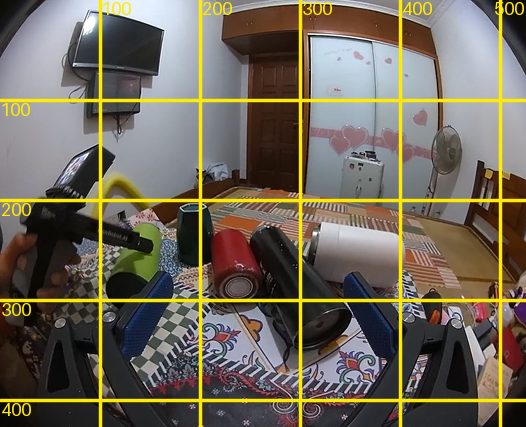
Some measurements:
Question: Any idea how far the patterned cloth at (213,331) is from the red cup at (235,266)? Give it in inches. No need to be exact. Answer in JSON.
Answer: {"estimate_in": 3}

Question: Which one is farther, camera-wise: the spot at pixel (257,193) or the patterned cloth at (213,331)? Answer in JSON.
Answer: {"estimate": "spot at pixel (257,193)"}

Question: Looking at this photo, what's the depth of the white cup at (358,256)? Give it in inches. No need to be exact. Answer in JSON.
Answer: {"estimate_in": 9}

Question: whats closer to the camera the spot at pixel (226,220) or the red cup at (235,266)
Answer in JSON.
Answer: {"estimate": "red cup at (235,266)"}

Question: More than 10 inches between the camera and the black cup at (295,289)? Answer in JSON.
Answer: {"estimate": false}

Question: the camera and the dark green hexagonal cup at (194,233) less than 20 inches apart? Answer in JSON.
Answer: {"estimate": true}

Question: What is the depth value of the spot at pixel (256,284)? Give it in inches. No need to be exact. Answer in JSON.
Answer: {"estimate_in": 9}

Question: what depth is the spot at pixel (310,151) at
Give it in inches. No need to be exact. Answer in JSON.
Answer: {"estimate_in": 78}

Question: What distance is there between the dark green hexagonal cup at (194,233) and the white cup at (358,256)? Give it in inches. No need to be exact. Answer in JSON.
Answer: {"estimate_in": 9}

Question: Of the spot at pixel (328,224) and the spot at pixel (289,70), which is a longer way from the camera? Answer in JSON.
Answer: {"estimate": "spot at pixel (289,70)"}

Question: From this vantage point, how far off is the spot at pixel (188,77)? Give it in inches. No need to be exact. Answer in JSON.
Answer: {"estimate_in": 59}

